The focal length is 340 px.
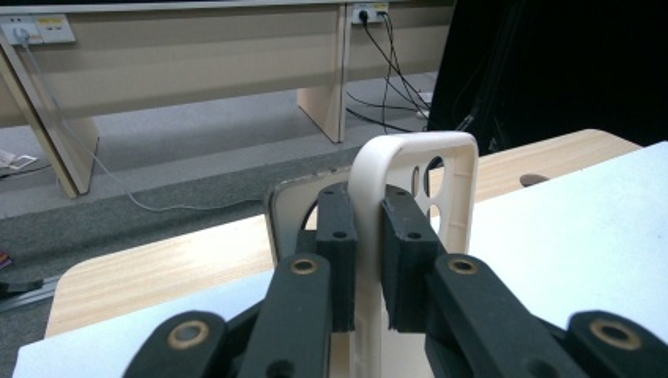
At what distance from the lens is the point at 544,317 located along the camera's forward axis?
0.873ft

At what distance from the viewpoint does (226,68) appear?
1.389 metres

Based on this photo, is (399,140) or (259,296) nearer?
(399,140)

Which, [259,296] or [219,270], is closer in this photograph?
[259,296]

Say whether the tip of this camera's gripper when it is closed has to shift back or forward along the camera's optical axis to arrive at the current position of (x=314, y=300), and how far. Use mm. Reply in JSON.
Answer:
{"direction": "back", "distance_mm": 52}

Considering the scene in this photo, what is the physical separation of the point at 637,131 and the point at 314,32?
3.903 feet

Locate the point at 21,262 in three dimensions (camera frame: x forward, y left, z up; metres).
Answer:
(1.126, 1.033, -0.245)

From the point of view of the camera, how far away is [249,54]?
4.576 feet

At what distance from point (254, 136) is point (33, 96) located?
0.932 m

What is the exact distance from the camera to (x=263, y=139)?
1844 mm

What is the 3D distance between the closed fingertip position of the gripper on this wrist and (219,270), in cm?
24.9

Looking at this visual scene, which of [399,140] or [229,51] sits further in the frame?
[229,51]

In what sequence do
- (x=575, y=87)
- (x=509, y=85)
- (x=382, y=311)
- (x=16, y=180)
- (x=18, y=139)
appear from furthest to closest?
1. (x=18, y=139)
2. (x=16, y=180)
3. (x=509, y=85)
4. (x=575, y=87)
5. (x=382, y=311)

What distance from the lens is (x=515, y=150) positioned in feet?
1.716

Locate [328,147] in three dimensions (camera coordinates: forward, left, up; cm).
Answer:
(180.2, 1.8, 21.8)

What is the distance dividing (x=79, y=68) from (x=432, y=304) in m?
1.496

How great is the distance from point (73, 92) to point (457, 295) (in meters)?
1.539

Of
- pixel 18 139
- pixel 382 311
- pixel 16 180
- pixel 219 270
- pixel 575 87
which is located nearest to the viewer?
pixel 382 311

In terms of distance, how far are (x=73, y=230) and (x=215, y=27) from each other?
3.028ft

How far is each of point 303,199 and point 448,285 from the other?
0.287ft

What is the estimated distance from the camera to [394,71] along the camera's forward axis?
169.4cm

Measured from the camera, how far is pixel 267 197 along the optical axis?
0.138m

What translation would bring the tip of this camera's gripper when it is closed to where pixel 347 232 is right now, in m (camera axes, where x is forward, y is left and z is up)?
(-0.032, 0.007, -0.004)

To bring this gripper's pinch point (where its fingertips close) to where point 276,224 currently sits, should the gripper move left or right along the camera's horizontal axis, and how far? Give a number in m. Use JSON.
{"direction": "left", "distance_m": 0.033}

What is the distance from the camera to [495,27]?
4.179 feet

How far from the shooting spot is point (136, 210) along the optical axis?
1.350 metres

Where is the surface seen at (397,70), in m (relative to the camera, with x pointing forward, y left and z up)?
(1.703, -0.330, 0.593)
